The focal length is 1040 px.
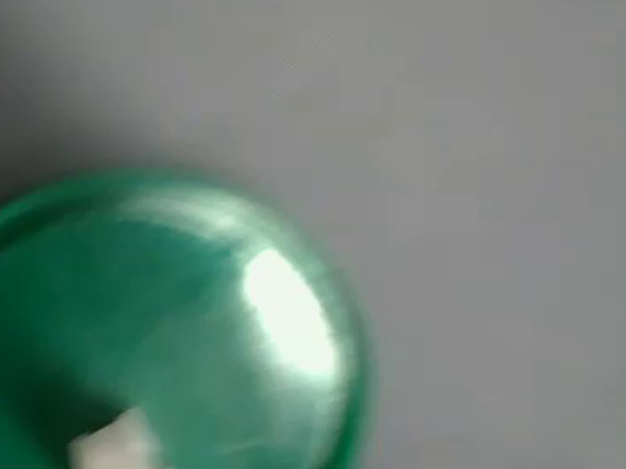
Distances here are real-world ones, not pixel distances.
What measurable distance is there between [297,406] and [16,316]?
0.056m

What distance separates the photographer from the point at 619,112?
0.660ft

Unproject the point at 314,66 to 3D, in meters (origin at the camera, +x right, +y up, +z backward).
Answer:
(0.000, 0.029, -0.184)

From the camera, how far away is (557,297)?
0.210 metres

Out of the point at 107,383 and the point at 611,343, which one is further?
the point at 611,343

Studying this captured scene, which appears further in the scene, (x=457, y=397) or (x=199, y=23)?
(x=457, y=397)

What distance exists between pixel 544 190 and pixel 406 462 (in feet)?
0.200

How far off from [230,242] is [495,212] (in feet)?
0.169

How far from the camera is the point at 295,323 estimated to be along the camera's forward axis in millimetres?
195

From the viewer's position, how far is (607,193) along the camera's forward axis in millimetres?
206

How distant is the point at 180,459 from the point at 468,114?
8.4 cm

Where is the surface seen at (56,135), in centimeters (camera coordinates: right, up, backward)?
(-4.3, 1.7, -17.6)

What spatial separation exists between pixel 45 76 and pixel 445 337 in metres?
0.091

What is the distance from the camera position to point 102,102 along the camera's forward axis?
176mm

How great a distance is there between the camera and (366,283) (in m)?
0.199

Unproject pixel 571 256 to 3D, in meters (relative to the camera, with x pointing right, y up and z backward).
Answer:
(0.050, -0.004, -0.208)

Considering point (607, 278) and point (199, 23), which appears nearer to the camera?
point (199, 23)

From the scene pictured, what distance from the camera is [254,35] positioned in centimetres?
17.9

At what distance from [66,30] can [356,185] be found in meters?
0.058

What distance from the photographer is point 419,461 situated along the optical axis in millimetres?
213

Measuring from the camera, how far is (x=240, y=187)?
0.186 m
